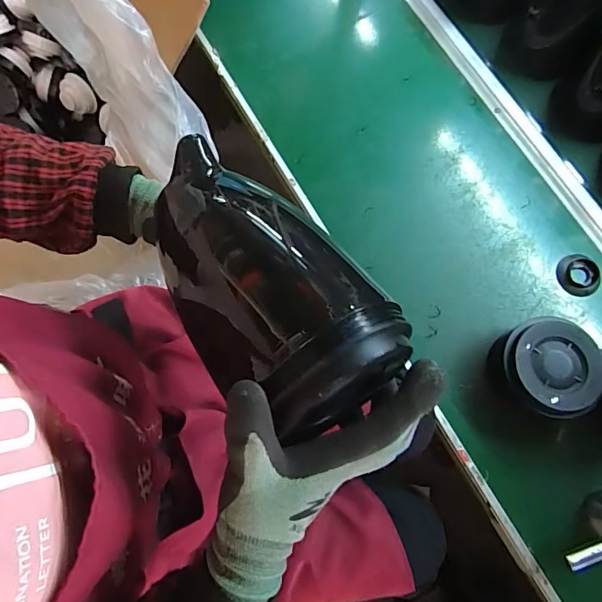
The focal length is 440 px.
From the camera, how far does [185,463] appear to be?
0.470 m

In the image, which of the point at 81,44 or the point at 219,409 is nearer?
the point at 219,409

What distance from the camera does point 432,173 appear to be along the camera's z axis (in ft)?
2.173

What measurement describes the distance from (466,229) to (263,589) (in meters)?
0.541

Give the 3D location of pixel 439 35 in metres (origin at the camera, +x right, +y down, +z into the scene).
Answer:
(0.240, -0.462, 0.752)

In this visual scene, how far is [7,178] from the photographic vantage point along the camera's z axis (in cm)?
35.2

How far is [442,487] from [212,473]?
916 millimetres

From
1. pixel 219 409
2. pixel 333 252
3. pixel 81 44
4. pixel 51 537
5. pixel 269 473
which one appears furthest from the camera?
pixel 81 44

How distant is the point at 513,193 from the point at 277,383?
57.9cm

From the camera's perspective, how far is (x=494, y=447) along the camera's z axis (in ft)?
1.930

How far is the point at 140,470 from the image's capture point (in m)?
0.308

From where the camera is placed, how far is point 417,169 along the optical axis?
2.182 ft

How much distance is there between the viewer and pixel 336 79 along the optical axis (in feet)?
2.326

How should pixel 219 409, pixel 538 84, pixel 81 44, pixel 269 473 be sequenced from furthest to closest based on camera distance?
pixel 538 84 → pixel 81 44 → pixel 219 409 → pixel 269 473

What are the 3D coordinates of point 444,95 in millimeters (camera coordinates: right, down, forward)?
(231, -332, 701)

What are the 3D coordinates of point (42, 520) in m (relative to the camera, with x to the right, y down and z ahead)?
(-0.123, 0.104, 0.209)

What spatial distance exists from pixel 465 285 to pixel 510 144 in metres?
0.251

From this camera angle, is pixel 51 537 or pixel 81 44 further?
pixel 81 44

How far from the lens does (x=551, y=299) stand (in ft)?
2.038

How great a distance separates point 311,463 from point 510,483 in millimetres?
431

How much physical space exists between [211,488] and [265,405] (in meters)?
0.282

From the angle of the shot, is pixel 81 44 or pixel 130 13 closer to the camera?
pixel 130 13

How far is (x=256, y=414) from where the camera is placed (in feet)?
0.738
